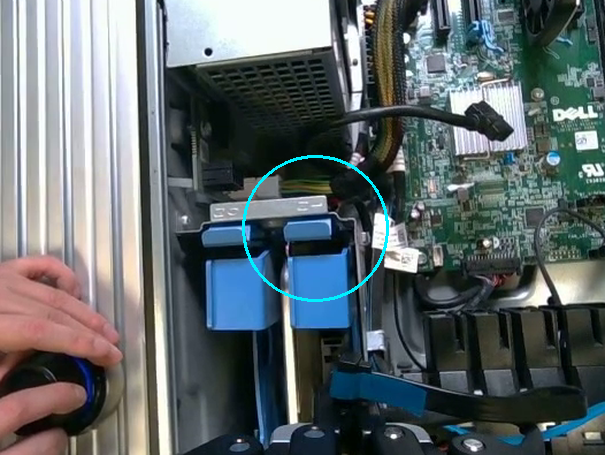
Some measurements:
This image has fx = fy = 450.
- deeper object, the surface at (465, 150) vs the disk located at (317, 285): surface at (465, 150)
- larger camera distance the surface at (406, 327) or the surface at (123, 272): surface at (123, 272)
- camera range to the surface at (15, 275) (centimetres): 30.5
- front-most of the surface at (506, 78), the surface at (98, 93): surface at (506, 78)
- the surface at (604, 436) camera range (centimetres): 19.4
